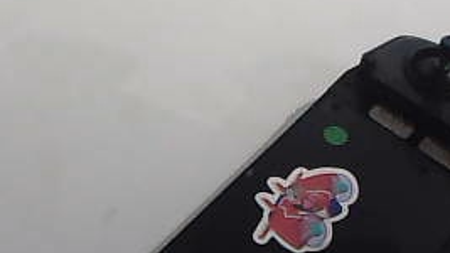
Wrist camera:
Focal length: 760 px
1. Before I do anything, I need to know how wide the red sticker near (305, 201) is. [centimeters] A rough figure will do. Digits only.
3
